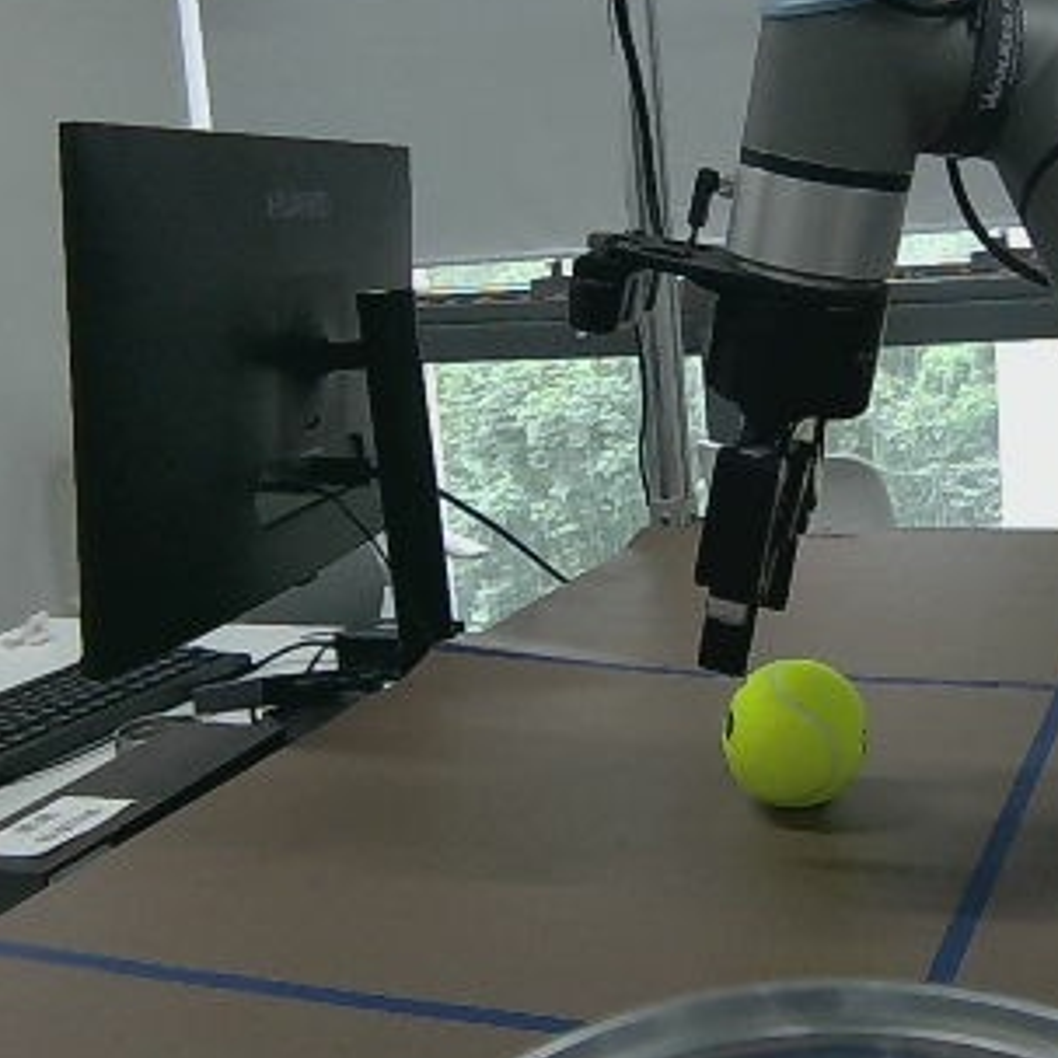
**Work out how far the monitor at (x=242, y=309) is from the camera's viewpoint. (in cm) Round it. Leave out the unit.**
107

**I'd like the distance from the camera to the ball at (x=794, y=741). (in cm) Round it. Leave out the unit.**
73

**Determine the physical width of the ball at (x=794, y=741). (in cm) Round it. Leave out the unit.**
6

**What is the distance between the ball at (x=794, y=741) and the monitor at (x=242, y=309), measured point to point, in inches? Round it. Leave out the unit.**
21

